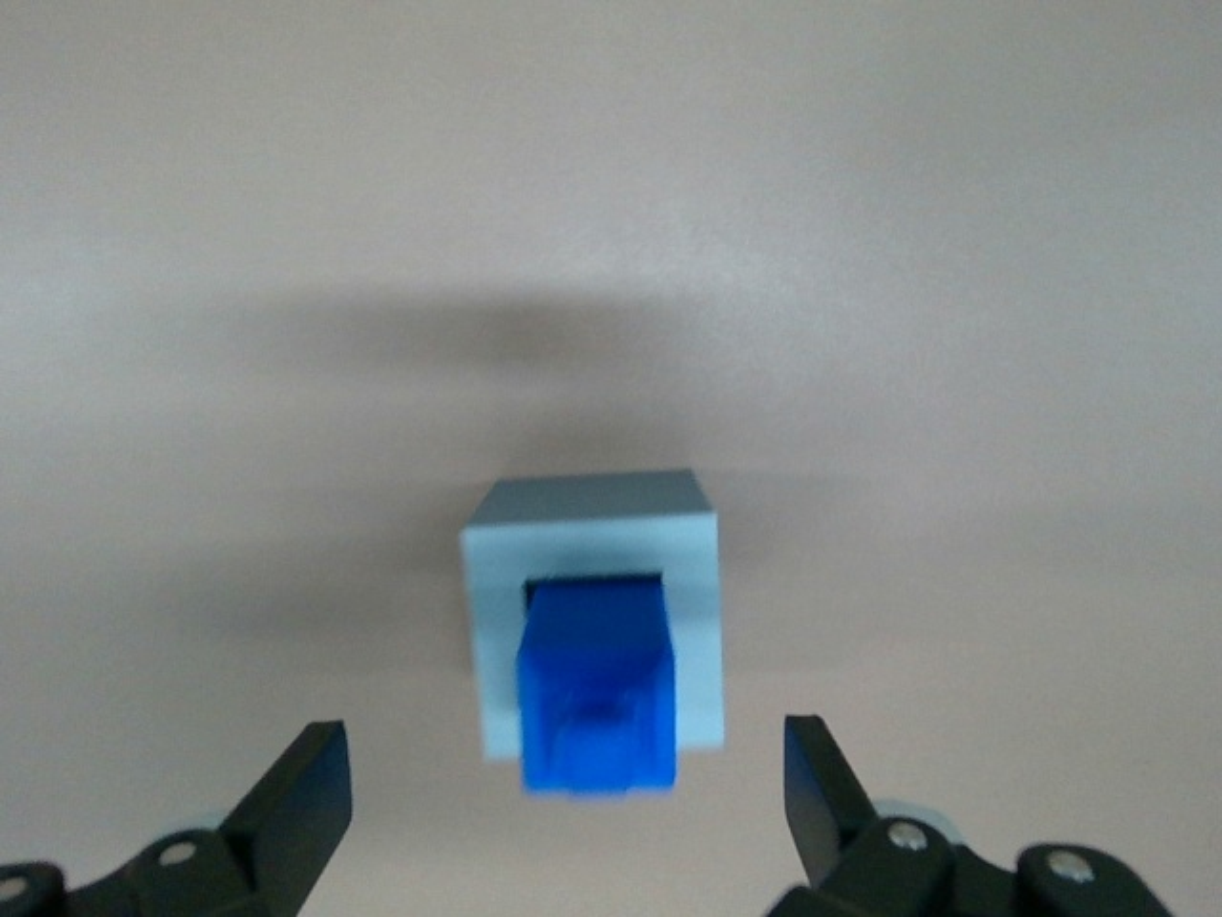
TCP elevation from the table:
188 mm
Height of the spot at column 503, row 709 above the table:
78 mm
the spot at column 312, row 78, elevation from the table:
0 mm
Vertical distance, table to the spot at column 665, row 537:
78 mm
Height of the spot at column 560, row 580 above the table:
76 mm
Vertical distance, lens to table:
332 mm
